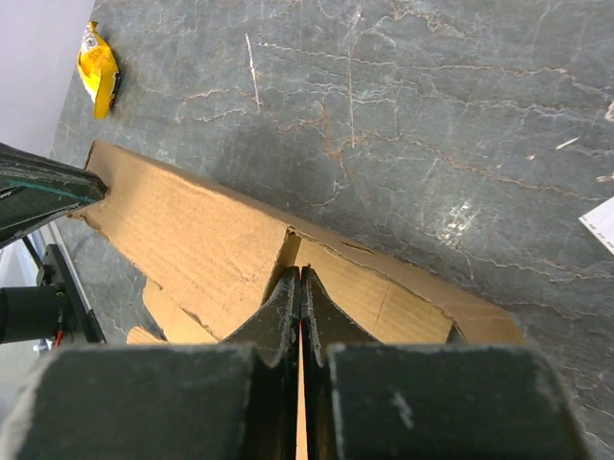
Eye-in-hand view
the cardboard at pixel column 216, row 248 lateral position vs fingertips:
1.3 in left
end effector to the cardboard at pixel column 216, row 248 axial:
0.2 in
